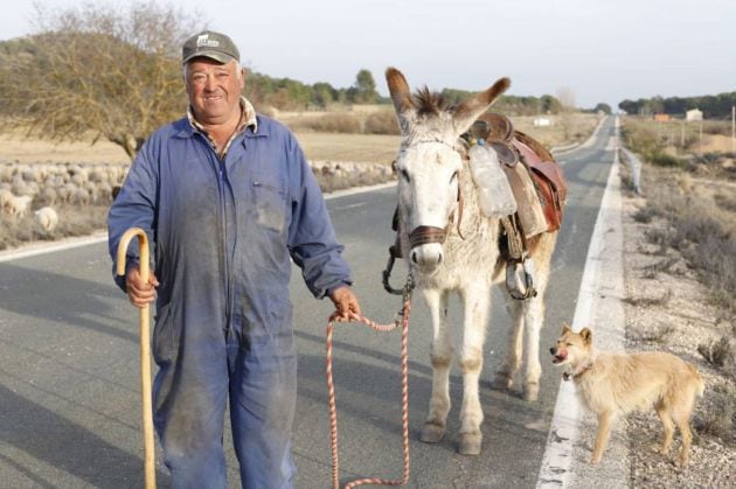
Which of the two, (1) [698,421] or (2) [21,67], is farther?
(2) [21,67]

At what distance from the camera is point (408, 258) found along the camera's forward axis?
502 cm

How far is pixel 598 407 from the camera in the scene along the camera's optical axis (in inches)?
191

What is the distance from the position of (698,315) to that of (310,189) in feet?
21.4

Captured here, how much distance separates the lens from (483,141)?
5281 millimetres

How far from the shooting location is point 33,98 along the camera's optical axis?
23938 mm

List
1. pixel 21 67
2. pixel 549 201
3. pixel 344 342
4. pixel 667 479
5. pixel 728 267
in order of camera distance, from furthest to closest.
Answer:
pixel 21 67 > pixel 728 267 > pixel 344 342 > pixel 549 201 > pixel 667 479

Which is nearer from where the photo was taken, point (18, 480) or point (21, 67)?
point (18, 480)

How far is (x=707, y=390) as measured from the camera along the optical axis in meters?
5.98

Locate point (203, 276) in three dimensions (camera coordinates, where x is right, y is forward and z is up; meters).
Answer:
(-0.72, 3.38, -0.14)

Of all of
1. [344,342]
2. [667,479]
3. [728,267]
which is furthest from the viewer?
[728,267]

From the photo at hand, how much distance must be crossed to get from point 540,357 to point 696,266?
19.5ft

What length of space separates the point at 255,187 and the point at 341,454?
226cm

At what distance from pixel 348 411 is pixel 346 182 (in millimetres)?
19951

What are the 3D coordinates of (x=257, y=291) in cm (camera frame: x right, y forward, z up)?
(-49, 343, -21)

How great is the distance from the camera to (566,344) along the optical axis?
4965 mm

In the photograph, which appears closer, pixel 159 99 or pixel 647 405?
pixel 647 405

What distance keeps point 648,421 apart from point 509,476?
4.70ft

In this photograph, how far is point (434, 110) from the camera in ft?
14.7

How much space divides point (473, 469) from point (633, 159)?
2837cm

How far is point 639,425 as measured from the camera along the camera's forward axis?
5.40 meters

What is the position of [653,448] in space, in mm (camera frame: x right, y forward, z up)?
(1841, 4965, -1317)

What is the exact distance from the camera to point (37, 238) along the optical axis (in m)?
13.4
